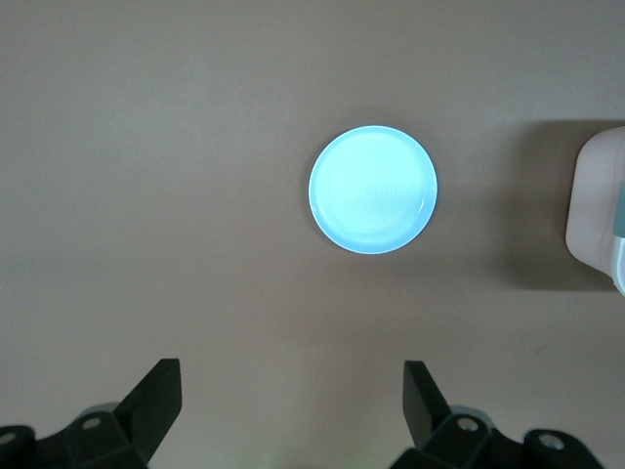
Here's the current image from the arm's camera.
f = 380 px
Centering the claw on the blue plate @ (x=372, y=190) means moving it 94 mm to the right and 99 mm up.
The forward distance from the fingertips along the approach axis to the blue plate @ (x=372, y=190) is 410 mm.
